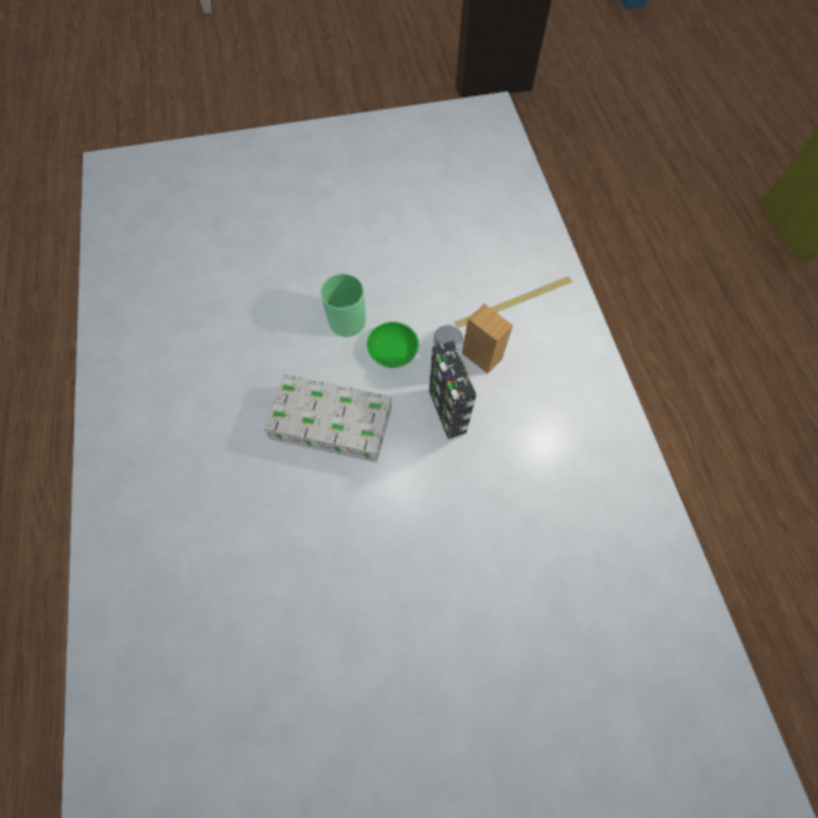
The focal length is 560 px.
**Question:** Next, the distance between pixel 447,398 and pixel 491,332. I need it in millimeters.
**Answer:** 160 millimetres

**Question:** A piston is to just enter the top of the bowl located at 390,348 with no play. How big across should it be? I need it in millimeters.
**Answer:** 97 millimetres

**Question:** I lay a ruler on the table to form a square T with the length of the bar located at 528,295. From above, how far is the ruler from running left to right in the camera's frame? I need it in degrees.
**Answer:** 64 degrees

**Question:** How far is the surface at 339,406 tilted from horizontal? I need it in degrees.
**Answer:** 0 degrees

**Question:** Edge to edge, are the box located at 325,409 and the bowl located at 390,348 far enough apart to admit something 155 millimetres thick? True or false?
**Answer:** false

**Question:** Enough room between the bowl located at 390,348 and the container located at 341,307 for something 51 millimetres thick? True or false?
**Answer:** false

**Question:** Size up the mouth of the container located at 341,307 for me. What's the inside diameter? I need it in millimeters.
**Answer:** 81 millimetres

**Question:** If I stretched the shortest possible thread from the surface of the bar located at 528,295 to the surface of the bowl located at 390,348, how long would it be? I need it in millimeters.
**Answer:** 94 millimetres

